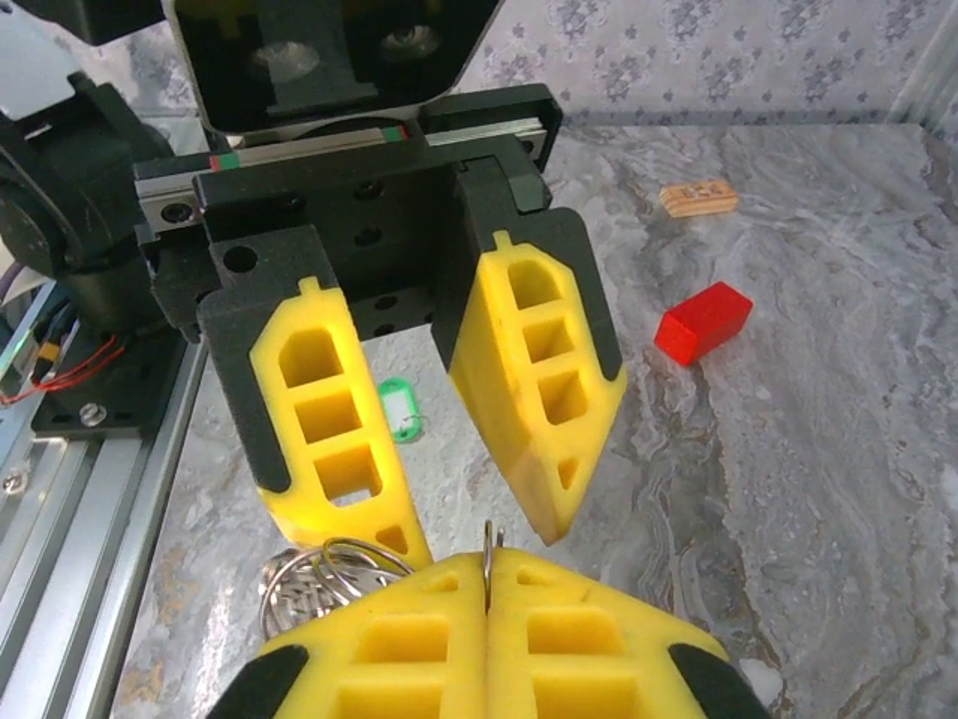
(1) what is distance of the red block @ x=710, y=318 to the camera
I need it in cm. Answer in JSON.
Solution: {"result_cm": 38.5}
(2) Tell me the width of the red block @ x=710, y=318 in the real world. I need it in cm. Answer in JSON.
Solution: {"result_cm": 3.6}
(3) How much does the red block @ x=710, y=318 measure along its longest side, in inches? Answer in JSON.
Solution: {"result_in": 2.6}
